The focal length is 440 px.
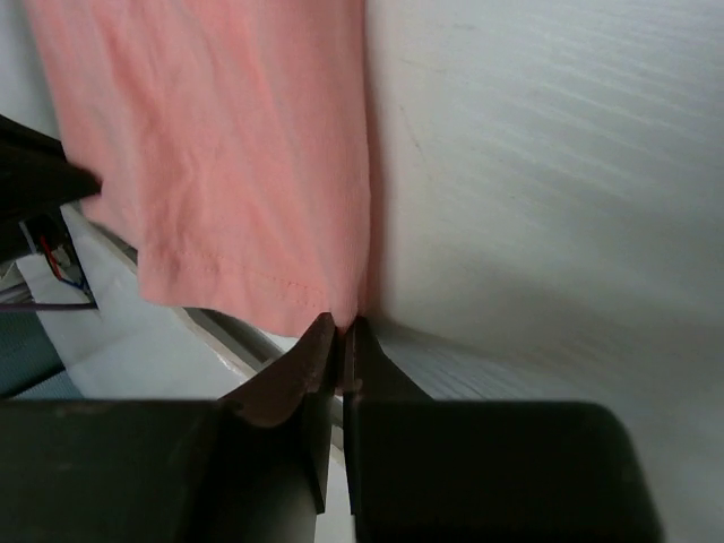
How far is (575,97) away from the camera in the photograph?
0.257 feet

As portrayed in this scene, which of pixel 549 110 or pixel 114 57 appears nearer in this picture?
pixel 549 110

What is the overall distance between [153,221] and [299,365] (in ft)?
0.466

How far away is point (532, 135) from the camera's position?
8.6cm

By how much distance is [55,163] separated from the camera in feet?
0.795

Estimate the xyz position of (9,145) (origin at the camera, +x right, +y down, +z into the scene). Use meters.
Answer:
(-0.192, -0.072, 0.238)

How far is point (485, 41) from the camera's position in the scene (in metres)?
0.085

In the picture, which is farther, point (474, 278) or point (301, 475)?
point (474, 278)

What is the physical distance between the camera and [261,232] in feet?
0.522

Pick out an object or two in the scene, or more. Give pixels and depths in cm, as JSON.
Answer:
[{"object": "hem", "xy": [345, 309], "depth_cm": 13.6}]

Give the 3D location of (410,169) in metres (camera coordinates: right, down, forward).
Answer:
(0.012, -0.027, 0.110)

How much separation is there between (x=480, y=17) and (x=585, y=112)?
0.027m

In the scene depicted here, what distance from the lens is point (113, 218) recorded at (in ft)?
0.833

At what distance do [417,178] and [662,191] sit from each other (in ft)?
0.171

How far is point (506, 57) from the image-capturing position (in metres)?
0.083

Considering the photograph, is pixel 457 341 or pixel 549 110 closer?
pixel 549 110

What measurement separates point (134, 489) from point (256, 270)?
14.5 centimetres

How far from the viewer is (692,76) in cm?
6.6
